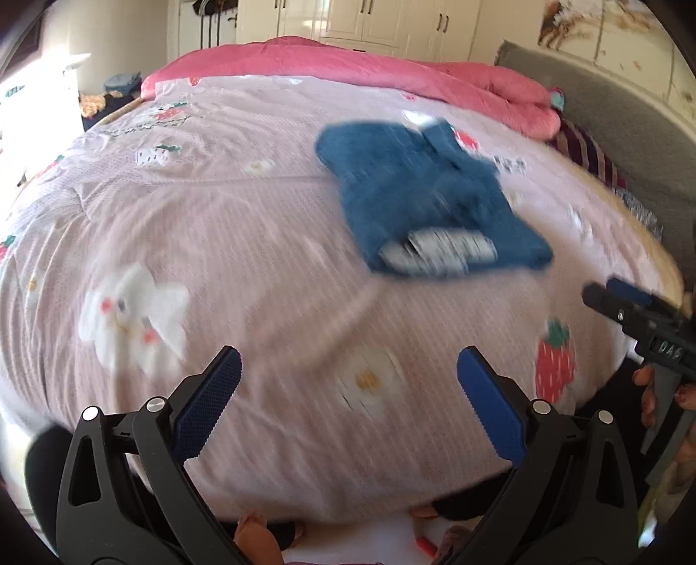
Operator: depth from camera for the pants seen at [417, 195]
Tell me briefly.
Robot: The pants seen at [417, 195] sits about 15.3 cm away.
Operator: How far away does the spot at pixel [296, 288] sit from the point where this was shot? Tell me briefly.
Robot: 15.9 cm from the camera.
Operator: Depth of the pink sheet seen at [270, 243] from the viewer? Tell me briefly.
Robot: The pink sheet seen at [270, 243] sits about 17.9 cm away.
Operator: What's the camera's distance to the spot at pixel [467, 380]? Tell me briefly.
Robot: 9.9 cm, roughly.
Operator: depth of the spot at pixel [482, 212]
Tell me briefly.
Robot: I'd estimate 20.4 cm.
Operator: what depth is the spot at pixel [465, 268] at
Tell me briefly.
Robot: Somewhere near 17.5 cm.
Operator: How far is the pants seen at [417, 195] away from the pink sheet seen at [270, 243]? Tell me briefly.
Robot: Straight line: 10.2 cm.
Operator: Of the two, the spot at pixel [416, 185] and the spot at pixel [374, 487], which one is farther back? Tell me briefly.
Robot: It's the spot at pixel [416, 185].
